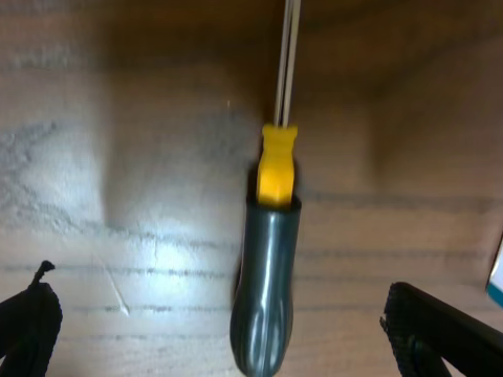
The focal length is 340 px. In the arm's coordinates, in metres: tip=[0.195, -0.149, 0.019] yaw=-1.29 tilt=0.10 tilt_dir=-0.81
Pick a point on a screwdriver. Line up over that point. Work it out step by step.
Screwdriver: pixel (260, 328)
Spot straight below the gripper: (210, 245)
Offset right in the image ~ 0.016 m
Offset up in the image ~ -0.023 m
Image right, in the arm's axes = (cos(yaw), sin(yaw)) = (cos(-1.29), sin(-1.29)) = (0.277, -0.961)
Image up, in the arm's axes = (-sin(yaw), cos(yaw)) = (0.961, 0.277)
Move = offset right * image right + offset up * image up = 0.016 * (0.277, -0.961) + (-0.023) * (0.961, 0.277) = (-0.018, -0.022) m
Goal = tip + move = (0.195, -0.149) + (-0.018, -0.022) = (0.177, -0.171) m
Length of the move = sqrt((-0.018)**2 + (-0.022)**2) = 0.028 m
Lined up before the move (within 0.02 m)? 0.028 >= 0.02, so no
